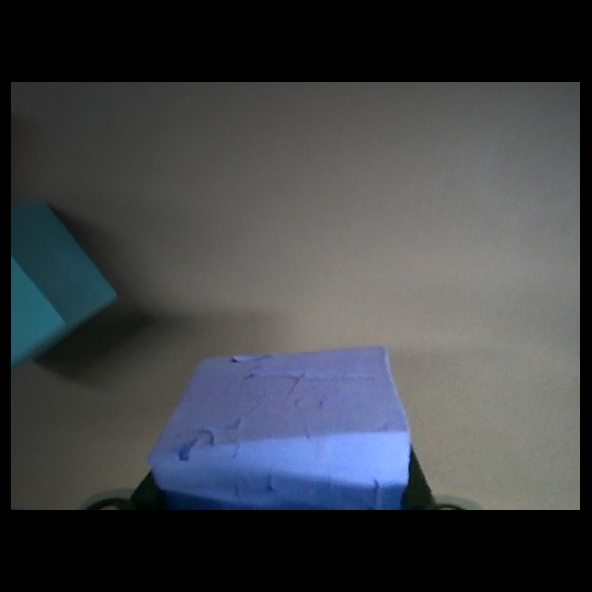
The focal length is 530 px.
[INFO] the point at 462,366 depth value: 276 millimetres.
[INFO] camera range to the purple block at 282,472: 119 millimetres.
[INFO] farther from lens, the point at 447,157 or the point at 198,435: The point at 447,157.
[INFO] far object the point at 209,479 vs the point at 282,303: The point at 282,303.
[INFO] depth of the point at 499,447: 284 millimetres.
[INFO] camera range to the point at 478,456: 286 millimetres.
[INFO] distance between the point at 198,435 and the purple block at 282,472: 21 millimetres.
